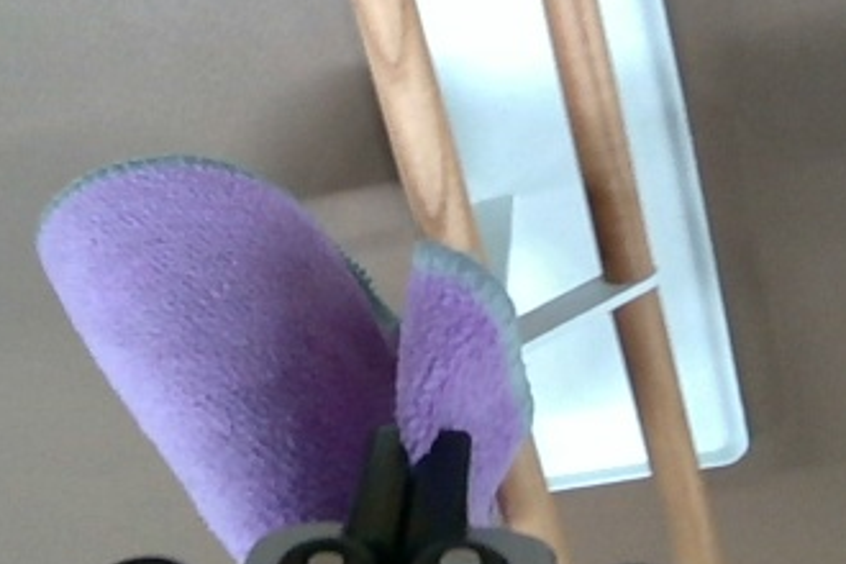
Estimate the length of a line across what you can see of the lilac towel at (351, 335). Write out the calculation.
Real span ≈ 7.6 cm
Opposite edges: (107, 375), (512, 310)
Span in the image = sqrt((512 - 107)^2 + (375 - 310)^2) = 410 px
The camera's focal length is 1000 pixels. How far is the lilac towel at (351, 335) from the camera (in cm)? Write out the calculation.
Distance = focal length * real span / span in the image = 1000 * 7.6 / 410 = 18.5 cm
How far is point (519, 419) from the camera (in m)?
0.170
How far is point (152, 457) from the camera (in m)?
0.420
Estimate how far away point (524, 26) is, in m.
0.348
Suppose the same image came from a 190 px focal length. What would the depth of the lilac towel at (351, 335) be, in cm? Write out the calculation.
Distance = focal length * real span / span in the image = 190 * 7.6 / 410 = 3.5 cm
